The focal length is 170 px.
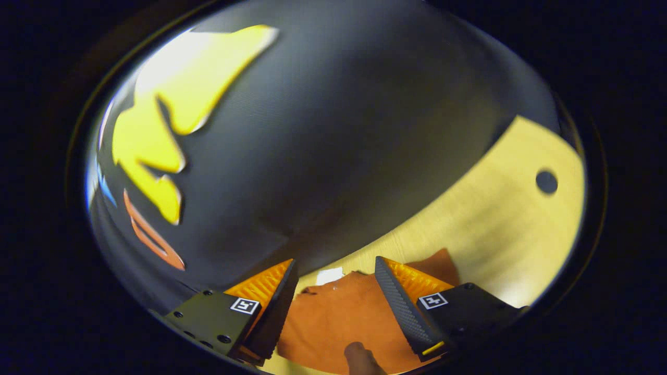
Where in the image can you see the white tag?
[330, 276]

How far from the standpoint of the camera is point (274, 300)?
73 mm

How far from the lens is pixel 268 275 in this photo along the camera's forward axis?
105 mm

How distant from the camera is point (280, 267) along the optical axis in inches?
4.79

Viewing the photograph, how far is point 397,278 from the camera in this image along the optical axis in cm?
9.8

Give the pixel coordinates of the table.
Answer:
(500, 219)

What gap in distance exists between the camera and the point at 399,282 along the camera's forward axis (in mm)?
91

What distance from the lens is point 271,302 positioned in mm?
70

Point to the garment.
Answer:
[339, 317]
